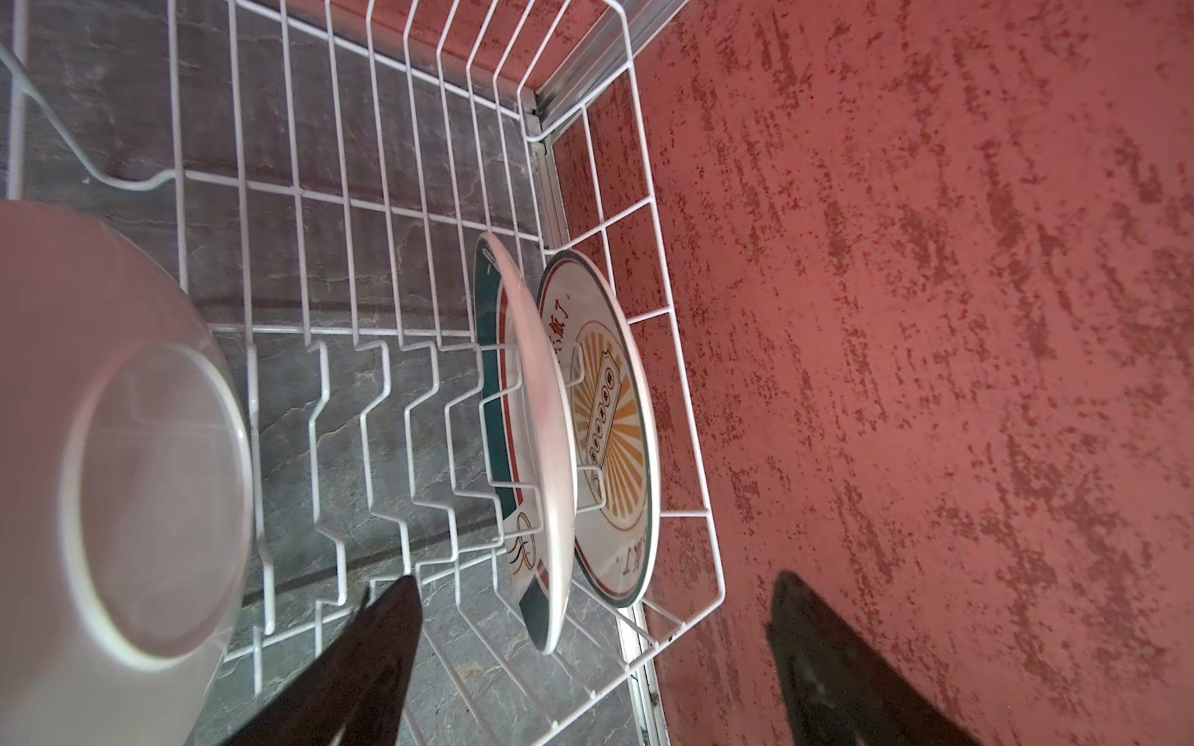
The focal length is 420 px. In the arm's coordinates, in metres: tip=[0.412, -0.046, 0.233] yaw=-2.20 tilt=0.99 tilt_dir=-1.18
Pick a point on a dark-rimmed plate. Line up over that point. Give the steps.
Dark-rimmed plate: at (536, 438)
Going straight down, the gripper lands at: (362, 548)
Error right in the image ≈ 0.009 m
Error up in the image ≈ 0.040 m
Image right, in the arm's axes = (cos(yaw), sin(yaw)) = (cos(-2.20), sin(-2.20)) = (-0.589, -0.808)
Image up, in the arm's axes = (-sin(yaw), cos(yaw)) = (0.808, -0.589)
Move = error right × image right + error up × image up = 0.009 × (-0.589, -0.808) + 0.040 × (0.808, -0.589) = (0.027, -0.031) m
Target = tip + move = (0.412, -0.046) + (0.027, -0.031) = (0.439, -0.077) m
Length of the move = √(0.027² + (-0.031)²) = 0.041 m
Lined up before moving (within 0.02 m)? 0.041 ≥ 0.02, so no
